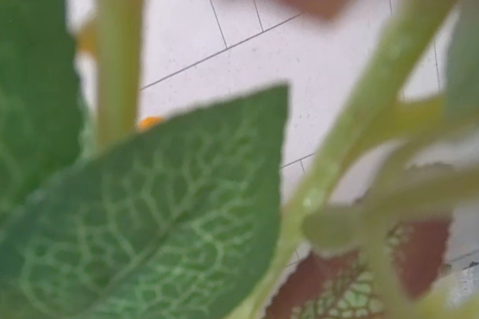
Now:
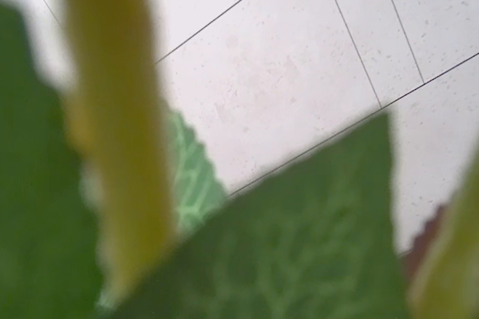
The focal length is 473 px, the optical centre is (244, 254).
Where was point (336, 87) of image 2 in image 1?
[188, 22]
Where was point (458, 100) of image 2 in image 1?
[291, 51]
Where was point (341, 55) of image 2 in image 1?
out of view
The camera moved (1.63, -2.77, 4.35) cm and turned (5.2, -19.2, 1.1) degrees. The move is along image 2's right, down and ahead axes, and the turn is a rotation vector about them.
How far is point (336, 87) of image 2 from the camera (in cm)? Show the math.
Same point in image 1: (188, 22)
Lens distortion: small, but non-square pixels can throw off triangulation
Estimated depth ≈ 40.7 cm
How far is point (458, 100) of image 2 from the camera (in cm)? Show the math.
Same point in image 1: (291, 51)
Lens distortion: small, but non-square pixels can throw off triangulation
Estimated depth ≈ 39.5 cm
